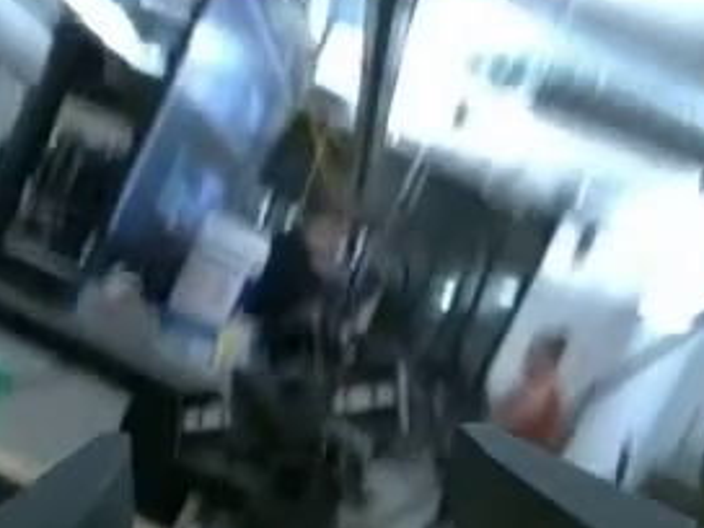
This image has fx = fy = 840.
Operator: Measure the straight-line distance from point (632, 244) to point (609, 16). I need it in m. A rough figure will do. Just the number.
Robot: 1.1
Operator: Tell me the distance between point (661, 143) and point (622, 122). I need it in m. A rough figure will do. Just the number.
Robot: 0.2
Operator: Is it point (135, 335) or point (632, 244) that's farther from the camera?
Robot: point (632, 244)
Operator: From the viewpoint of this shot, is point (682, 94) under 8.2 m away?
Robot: Yep.
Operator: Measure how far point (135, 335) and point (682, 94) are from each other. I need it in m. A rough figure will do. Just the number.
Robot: 3.9
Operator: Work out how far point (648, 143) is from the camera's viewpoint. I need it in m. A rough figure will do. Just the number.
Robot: 4.5
